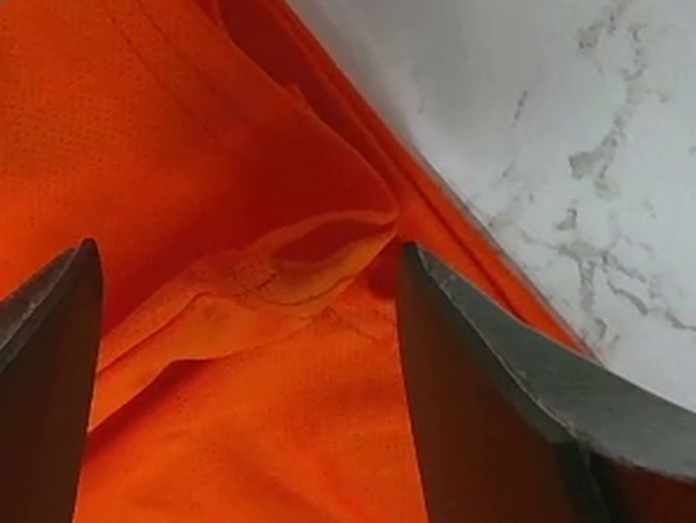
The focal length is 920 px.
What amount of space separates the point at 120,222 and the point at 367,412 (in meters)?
0.068

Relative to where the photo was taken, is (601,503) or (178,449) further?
(178,449)

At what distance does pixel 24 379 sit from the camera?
0.099 metres

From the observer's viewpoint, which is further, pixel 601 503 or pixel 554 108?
pixel 554 108

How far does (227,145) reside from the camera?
16.0 centimetres

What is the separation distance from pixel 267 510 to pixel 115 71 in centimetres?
11.8

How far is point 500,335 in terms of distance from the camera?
108mm

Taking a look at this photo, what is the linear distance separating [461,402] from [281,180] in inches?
2.63

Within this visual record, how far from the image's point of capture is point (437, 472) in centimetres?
12.3

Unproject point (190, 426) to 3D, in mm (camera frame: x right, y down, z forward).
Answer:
(-35, 36, 206)

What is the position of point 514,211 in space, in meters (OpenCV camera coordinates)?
(0.031, -0.010, 0.178)

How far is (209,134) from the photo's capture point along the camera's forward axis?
0.521ft

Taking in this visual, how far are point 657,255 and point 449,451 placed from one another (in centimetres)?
8.3

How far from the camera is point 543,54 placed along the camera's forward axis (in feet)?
0.524

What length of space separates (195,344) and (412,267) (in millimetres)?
49

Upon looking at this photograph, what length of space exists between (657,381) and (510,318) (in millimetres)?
93

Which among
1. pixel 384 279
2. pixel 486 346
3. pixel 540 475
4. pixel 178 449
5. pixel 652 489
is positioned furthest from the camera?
pixel 178 449

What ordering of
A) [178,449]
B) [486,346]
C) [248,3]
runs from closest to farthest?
[486,346], [248,3], [178,449]

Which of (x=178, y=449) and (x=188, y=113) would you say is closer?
(x=188, y=113)

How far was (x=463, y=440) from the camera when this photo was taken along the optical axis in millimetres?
106

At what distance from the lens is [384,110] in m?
0.171

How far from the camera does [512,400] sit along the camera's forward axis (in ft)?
0.294

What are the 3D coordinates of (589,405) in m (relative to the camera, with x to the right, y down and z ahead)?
(0.022, 0.013, 0.089)
